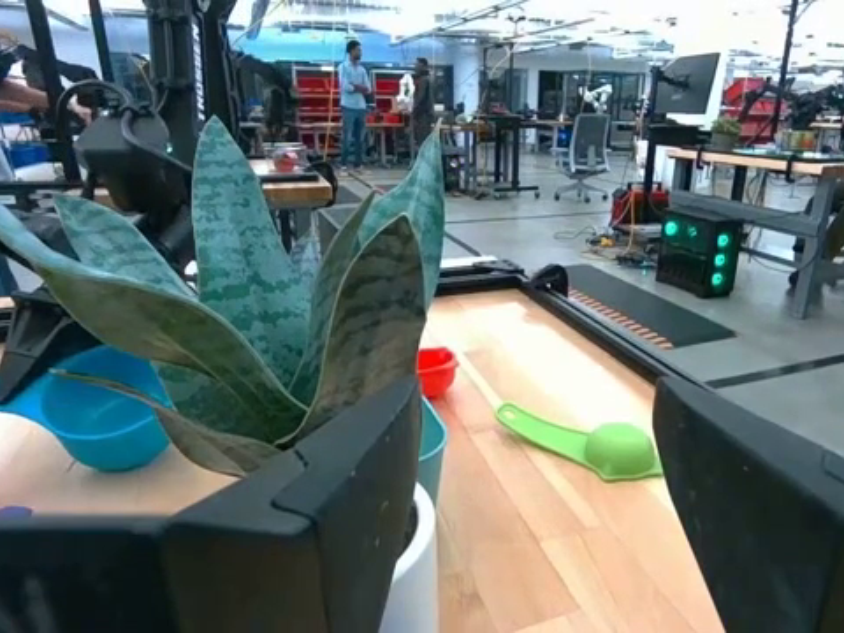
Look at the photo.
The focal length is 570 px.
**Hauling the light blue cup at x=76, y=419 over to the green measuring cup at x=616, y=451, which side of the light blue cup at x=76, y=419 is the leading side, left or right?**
Right

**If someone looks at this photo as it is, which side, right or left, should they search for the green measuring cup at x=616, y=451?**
Right

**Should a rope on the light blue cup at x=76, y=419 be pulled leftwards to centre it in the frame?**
No

